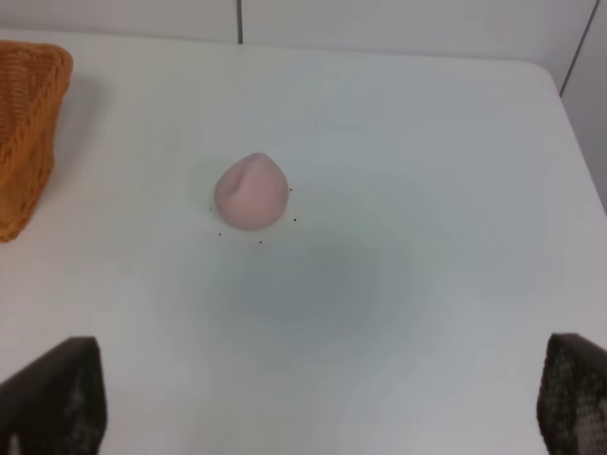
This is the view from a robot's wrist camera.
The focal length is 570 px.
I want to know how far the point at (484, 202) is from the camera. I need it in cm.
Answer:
51.0 cm
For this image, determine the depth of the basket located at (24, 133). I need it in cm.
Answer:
45.6 cm
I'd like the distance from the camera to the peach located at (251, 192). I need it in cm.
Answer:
47.5 cm
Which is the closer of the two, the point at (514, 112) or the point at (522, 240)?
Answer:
the point at (522, 240)
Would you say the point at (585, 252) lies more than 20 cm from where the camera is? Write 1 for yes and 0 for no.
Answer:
1
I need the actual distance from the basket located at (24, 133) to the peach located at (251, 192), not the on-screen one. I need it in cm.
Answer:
18.4 cm
